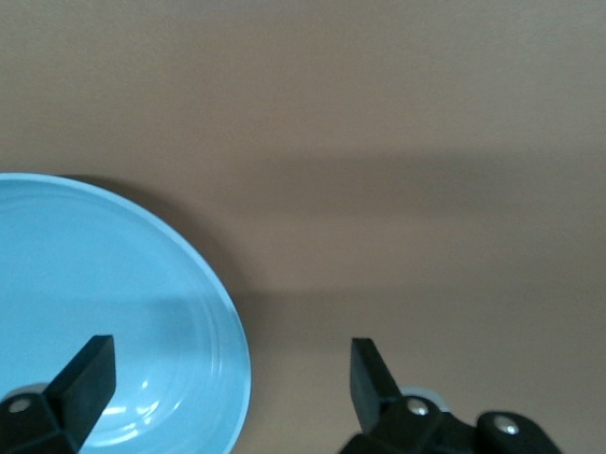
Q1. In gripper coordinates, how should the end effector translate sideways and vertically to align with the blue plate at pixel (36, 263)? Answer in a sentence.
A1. It's 105 mm to the left and 21 mm up in the gripper's frame.

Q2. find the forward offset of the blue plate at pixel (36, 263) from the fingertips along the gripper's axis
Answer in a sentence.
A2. Along where the gripper points, the separation between its tips and the blue plate at pixel (36, 263) is 51 mm.

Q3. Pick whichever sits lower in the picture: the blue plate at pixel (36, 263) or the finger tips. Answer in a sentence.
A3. The finger tips are lower in the picture.

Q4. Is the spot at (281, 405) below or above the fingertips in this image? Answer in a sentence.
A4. In the image, the spot at (281, 405) is below the fingertips.

